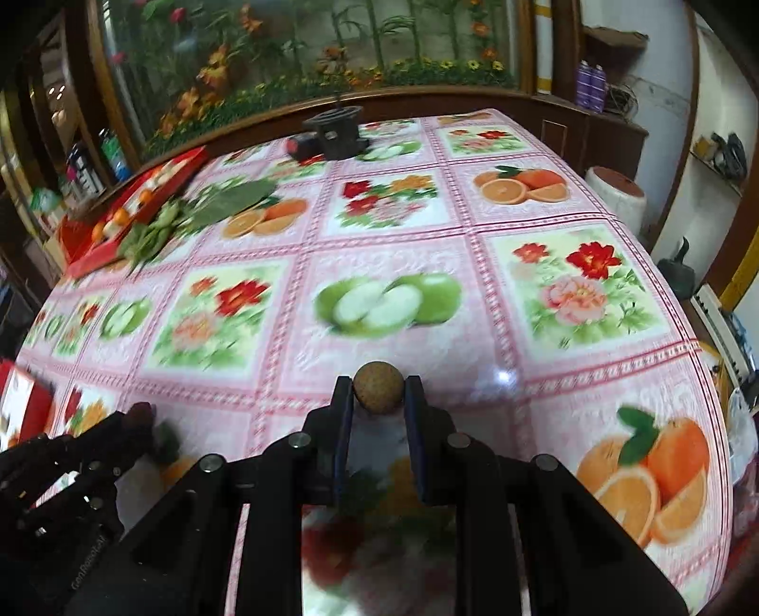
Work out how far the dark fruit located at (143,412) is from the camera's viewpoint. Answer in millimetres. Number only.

121

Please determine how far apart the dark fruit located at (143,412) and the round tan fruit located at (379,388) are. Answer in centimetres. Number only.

13.9

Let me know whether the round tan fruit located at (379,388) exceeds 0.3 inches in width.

yes

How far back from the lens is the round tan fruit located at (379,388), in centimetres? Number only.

10.9

